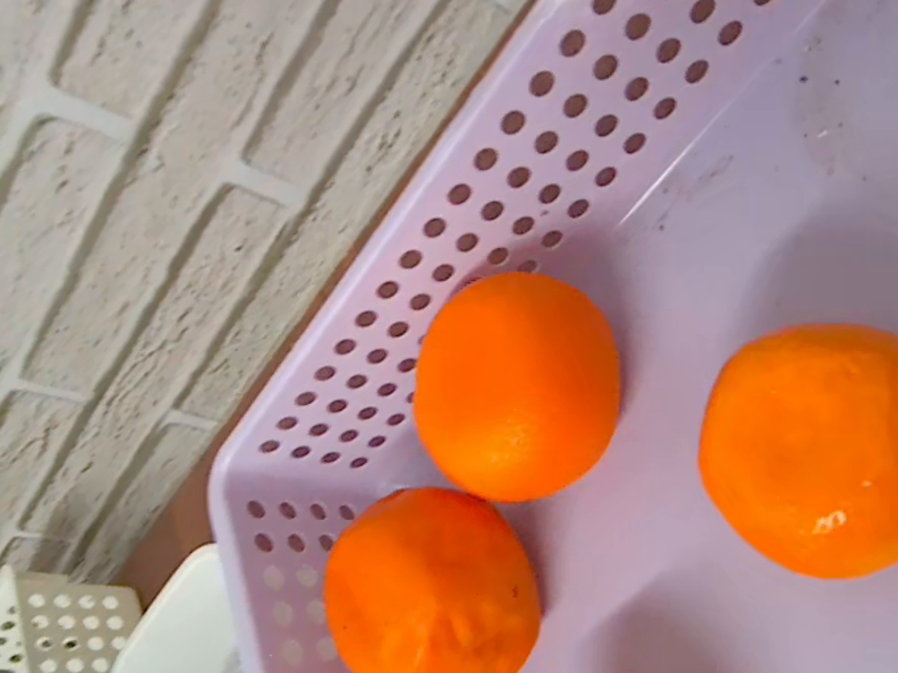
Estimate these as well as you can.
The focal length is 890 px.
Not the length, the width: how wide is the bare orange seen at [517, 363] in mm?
Approx. 70 mm.

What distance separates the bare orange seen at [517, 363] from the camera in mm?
Approx. 290 mm.

